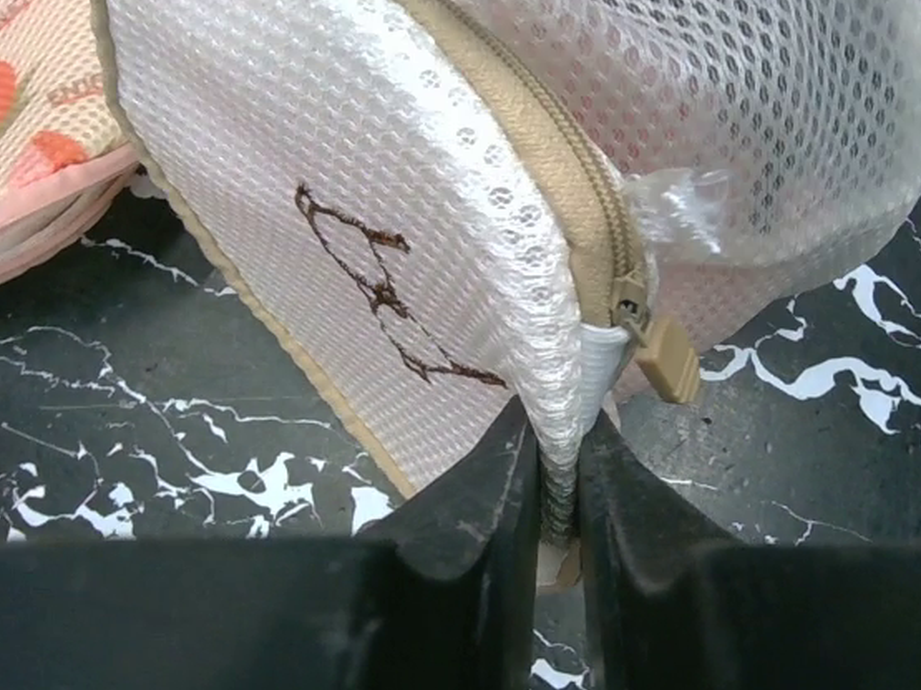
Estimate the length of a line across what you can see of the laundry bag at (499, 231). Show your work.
Physical span ≈ 17.6 cm
Edges: (193, 231), (893, 231)
Span in the image = 893 - 193 = 700 px
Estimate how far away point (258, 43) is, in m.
0.116
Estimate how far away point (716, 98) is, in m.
0.132
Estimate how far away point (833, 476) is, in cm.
27.3
